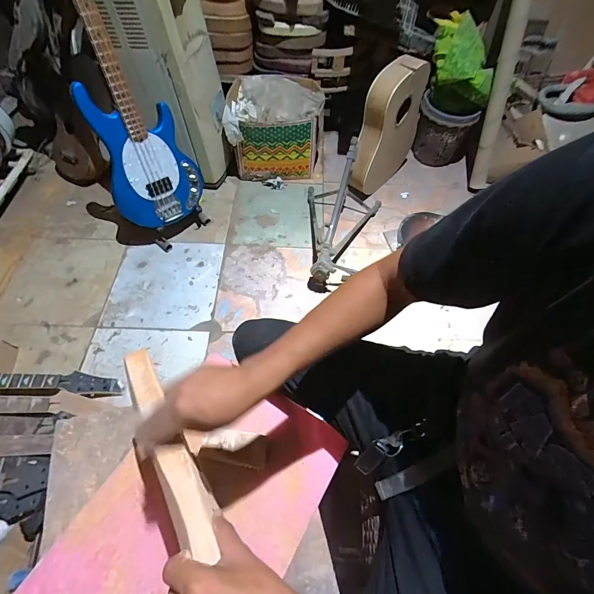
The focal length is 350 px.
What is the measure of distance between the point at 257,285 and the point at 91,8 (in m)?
0.922

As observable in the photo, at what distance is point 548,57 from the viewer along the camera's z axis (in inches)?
59.95

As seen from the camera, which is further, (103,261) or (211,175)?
(211,175)

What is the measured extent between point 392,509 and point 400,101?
50.50 inches

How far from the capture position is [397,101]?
1240 millimetres

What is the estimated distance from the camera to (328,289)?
4.333 ft

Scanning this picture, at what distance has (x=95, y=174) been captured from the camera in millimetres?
1534

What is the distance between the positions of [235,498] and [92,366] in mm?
757

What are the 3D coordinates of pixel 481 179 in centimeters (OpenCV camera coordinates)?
(82.4, -52.6, 156.1)

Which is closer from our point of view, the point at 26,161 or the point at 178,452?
the point at 178,452

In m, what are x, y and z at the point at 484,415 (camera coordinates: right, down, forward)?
(0.210, 0.133, 0.392)

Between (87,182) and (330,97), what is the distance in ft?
3.851

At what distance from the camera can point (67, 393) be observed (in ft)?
3.366

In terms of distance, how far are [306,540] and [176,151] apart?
4.089ft

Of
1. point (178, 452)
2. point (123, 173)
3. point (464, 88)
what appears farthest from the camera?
point (464, 88)

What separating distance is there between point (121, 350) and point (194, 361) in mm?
248

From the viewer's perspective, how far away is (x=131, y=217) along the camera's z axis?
131.3cm

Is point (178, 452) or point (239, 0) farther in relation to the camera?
point (239, 0)

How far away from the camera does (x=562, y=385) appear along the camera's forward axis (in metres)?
0.271

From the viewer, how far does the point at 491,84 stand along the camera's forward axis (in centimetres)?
135.9

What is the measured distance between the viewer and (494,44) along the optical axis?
1.401 meters

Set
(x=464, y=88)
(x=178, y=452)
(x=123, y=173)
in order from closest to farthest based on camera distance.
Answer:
(x=178, y=452) < (x=123, y=173) < (x=464, y=88)

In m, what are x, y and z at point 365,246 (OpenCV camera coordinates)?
(0.285, -0.211, 1.452)
